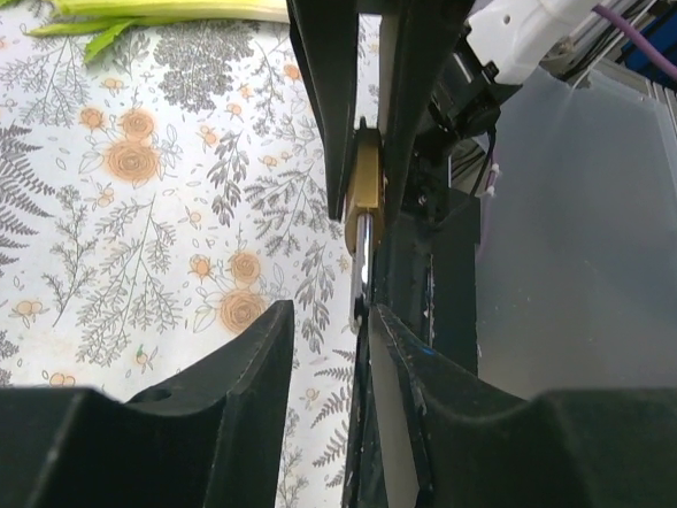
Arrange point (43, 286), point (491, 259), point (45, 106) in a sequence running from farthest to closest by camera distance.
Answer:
point (491, 259)
point (45, 106)
point (43, 286)

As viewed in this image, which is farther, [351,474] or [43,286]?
[351,474]

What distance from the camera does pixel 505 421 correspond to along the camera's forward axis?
0.123ft

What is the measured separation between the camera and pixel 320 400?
386 millimetres

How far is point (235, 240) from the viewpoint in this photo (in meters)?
0.41

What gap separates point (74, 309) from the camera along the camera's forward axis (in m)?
0.34

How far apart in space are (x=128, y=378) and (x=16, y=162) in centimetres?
20.6

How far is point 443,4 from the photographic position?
0.373 ft

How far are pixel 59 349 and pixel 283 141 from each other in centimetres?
28.2

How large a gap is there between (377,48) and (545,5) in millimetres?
268

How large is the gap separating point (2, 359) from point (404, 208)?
0.39 meters

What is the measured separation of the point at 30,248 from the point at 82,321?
7.2cm

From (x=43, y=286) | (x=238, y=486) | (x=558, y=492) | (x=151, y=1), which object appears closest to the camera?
(x=558, y=492)

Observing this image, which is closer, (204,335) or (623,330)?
(204,335)

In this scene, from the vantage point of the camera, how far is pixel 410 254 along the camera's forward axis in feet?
1.57

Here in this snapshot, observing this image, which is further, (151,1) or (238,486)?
(151,1)

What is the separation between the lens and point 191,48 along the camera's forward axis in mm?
480

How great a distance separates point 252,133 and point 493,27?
24.6 cm

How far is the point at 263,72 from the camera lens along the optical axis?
502mm

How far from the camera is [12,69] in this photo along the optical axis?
40.1 cm

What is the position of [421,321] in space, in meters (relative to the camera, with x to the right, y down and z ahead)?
(0.083, 0.067, 0.453)

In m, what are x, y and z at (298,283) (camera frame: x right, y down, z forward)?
(-0.037, 0.027, 0.420)

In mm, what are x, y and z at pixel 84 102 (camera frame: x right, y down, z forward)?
(-236, -140, 414)
